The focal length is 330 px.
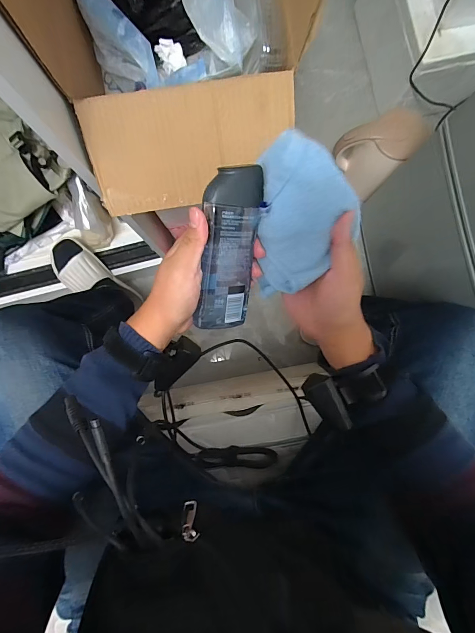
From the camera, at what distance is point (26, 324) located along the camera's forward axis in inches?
16.24

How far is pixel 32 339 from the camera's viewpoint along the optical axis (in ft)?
1.33

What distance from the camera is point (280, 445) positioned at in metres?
0.53

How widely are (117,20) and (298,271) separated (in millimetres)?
387

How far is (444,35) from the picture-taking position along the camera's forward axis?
78.0 centimetres

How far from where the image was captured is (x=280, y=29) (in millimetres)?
386

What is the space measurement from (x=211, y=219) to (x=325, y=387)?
0.715 feet

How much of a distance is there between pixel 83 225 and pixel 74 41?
37.8 centimetres

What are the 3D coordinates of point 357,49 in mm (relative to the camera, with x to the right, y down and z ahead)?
(381, -851, 1055)

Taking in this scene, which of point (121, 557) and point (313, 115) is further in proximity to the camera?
point (313, 115)

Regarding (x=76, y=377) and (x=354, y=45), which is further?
(x=354, y=45)

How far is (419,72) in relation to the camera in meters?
0.82

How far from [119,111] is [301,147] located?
221mm

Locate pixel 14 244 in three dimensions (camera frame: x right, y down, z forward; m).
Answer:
(-0.568, -0.183, 0.846)

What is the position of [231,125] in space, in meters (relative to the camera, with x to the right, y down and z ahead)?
(-0.007, -0.221, 0.383)

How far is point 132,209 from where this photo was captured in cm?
41.5

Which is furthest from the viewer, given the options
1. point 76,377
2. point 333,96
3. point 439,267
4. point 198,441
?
point 333,96

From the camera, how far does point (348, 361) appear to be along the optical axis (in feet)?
1.20

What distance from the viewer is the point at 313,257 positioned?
1.102 feet

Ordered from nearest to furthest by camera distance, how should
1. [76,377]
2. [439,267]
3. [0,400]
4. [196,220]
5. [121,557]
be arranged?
[121,557], [196,220], [76,377], [0,400], [439,267]

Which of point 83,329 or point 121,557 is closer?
point 121,557

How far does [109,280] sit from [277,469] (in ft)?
1.99

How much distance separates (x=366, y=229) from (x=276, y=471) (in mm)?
725
